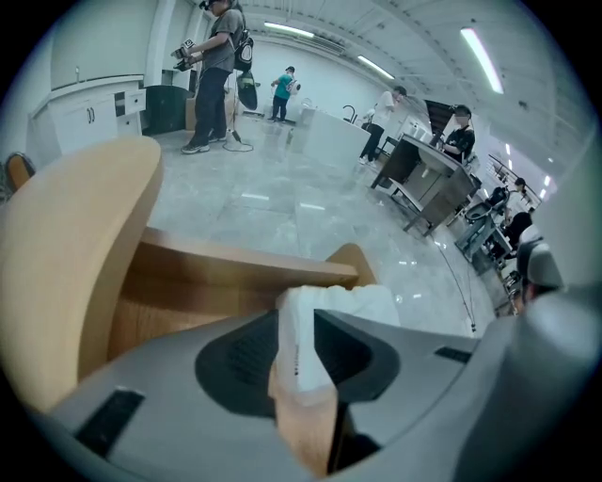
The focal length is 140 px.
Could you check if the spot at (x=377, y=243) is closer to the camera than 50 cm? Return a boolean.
False
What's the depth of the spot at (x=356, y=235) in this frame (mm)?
857
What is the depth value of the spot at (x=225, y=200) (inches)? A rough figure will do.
28
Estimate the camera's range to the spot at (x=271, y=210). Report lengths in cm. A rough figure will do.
76
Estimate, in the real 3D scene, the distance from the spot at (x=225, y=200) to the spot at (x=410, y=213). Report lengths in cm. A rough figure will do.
204
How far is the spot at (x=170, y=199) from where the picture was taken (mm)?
591
